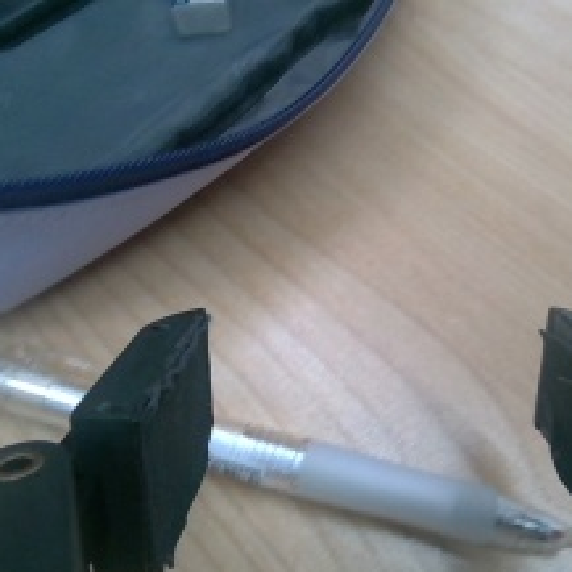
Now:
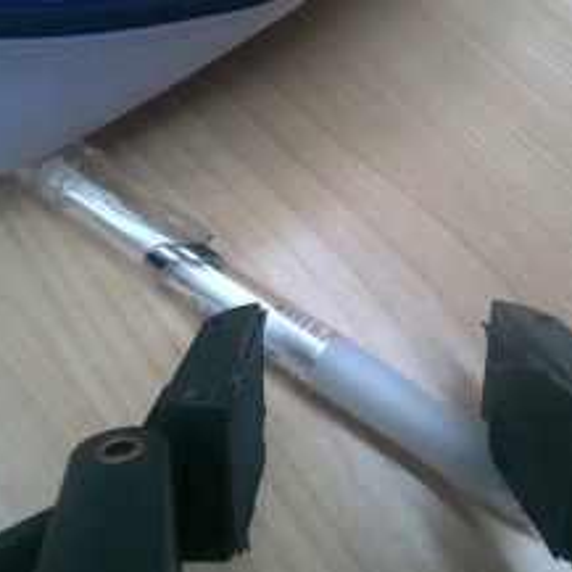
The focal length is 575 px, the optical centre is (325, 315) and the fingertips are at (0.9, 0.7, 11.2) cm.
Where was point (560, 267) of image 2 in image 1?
[514, 343]
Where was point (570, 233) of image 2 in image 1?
[520, 310]
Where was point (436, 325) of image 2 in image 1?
[404, 410]
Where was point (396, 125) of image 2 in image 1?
[354, 219]
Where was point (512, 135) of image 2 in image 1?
[460, 221]
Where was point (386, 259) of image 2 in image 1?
[353, 348]
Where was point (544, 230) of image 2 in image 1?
[496, 309]
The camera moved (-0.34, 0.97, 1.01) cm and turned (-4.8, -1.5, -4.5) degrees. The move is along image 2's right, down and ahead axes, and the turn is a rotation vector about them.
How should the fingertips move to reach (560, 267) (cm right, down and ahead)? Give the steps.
In image 1: (514, 343)
Lens distortion: small
With the camera's turn undone = (514, 343) rotated by (4.8, 1.5, 4.5) degrees = (530, 310)
Parallax in y = 310 - 267 = 43 px
Pixels from centre = 310 - 315 = -5 px
Depth = (focal length * move down - pixels from centre * move ahead) / parallax = (575 * 0.97 - (-5) * 1.01) / 43 = (557.75 - (-5.05)) / 43 = 562.8 / 43 = 13.1 cm
Right of the camera = (x - centre x) * depth / focal length = (560 - 325) * 13.1 / 575 = 5.4 cm
Down from the camera = (y - centre y) * depth / focal length = (267 - 315) * 13.1 / 575 = -1.1 cm
Offset = (right, down, depth) - fingertips = (5.4, -1.1, 13.1) - (0.9, 0.7, 11.2) = (4.5, -1.8, 1.9) cm
Between the fingers? no
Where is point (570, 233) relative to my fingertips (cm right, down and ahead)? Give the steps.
In image 1: (520, 310)
Lens distortion: small
With the camera's turn undone = (520, 310) rotated by (4.8, 1.5, 4.5) degrees = (539, 278)
Parallax in y = 278 - 233 = 45 px
Pixels from centre = 278 - 315 = -37 px
Depth = (focal length * move down - pixels from centre * move ahead) / parallax = (575 * 0.97 - (-37) * 1.01) / 45 = (557.75 - (-37.37)) / 45 = 595.12 / 45 = 13.2 cm
Right of the camera = (x - centre x) * depth / focal length = (570 - 325) * 13.2 / 575 = 5.6 cm
Down from the camera = (y - centre y) * depth / focal length = (233 - 315) * 13.2 / 575 = -1.9 cm
Offset = (right, down, depth) - fingertips = (5.6, -1.9, 13.2) - (0.9, 0.7, 11.2) = (4.7, -2.6, 2.0) cm
Between the fingers? no
